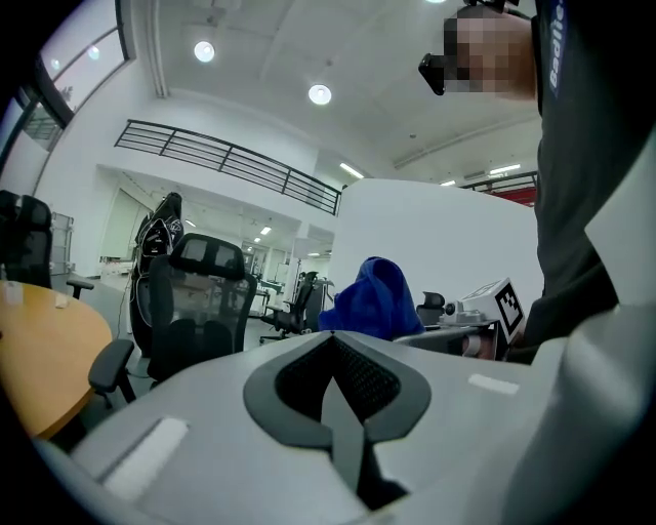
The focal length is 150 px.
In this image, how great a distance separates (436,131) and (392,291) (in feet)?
19.648

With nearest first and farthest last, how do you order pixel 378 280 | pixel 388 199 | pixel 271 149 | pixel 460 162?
1. pixel 378 280
2. pixel 388 199
3. pixel 271 149
4. pixel 460 162

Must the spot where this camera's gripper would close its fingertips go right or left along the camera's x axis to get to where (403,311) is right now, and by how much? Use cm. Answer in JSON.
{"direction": "right", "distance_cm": 6.2}

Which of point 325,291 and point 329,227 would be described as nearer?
point 325,291

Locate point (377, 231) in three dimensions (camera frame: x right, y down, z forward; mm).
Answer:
(892, -481, 2802)

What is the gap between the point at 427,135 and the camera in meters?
3.644

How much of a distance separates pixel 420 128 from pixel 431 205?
3.685 m

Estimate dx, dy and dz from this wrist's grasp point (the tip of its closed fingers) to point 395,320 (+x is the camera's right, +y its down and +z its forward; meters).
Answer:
(0.054, 0.007, 0.024)

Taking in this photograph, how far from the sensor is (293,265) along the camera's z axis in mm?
3227

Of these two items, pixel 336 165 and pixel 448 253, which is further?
pixel 336 165

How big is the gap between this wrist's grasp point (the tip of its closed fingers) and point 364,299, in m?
0.037

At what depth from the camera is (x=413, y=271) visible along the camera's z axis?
6.711ft

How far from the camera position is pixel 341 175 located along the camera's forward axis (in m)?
5.099

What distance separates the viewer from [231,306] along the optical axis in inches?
26.09

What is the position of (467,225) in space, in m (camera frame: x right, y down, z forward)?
(1.728, -0.399, 1.537)

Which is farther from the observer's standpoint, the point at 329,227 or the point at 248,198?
the point at 329,227

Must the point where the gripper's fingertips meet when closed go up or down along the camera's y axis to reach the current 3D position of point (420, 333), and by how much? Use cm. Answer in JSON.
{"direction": "down", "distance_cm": 3.0}

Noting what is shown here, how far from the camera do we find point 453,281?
1577 mm

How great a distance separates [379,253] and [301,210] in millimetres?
2094

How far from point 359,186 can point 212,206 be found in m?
3.820

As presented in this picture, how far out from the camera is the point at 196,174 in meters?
2.308

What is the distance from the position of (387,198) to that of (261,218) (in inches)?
123.22

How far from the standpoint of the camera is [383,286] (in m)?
0.137

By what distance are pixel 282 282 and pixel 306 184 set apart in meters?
4.376

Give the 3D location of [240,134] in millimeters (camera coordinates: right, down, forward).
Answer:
(-2151, -2929, 2809)

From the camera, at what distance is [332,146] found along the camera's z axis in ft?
13.253

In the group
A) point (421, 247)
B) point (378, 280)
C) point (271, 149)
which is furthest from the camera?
point (271, 149)
